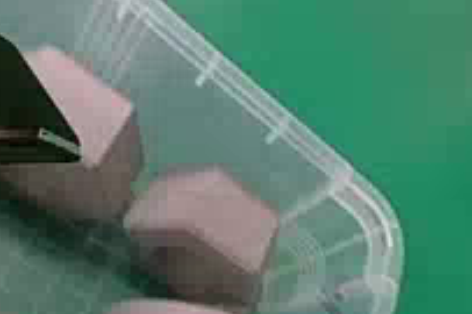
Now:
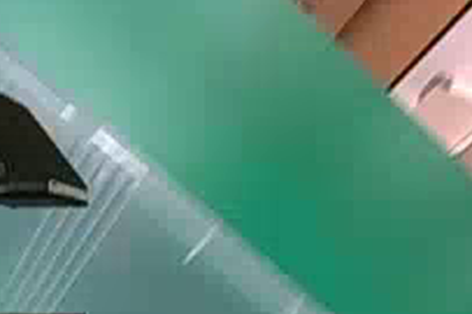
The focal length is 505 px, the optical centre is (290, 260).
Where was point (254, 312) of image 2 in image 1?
[254, 123]
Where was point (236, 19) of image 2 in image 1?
out of view
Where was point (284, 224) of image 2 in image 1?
[290, 27]
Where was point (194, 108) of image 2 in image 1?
out of view
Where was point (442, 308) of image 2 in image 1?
[441, 111]
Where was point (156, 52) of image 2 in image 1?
out of view
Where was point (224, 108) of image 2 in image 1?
out of view
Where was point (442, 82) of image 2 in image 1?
out of view
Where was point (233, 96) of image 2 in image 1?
out of view
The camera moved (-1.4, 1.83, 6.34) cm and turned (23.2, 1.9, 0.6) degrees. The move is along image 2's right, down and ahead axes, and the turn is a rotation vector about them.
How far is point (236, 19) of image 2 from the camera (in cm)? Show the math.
Same point in image 1: out of view, so can't triangulate
Depth ~ 75.7 cm
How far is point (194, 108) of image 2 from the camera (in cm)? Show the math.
Same point in image 1: out of view, so can't triangulate
Depth ~ 54.1 cm
